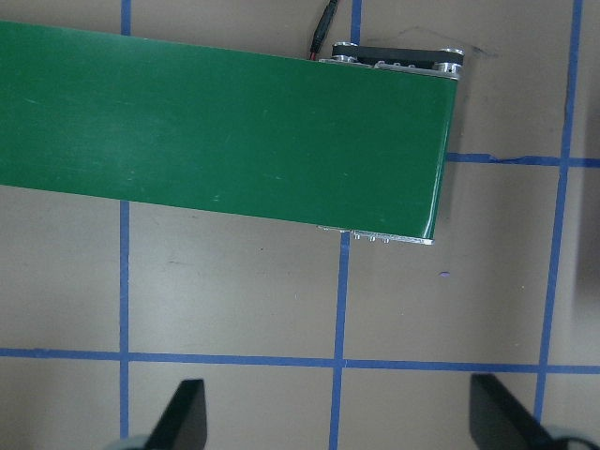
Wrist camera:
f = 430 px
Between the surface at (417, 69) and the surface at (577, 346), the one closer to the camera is the surface at (417, 69).
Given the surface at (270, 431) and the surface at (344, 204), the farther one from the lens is the surface at (270, 431).
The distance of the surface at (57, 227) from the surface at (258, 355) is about 265 mm.
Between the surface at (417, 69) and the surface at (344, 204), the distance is 140 mm.
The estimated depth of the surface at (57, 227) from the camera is 476 mm.
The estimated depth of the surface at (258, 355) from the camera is 496 mm.
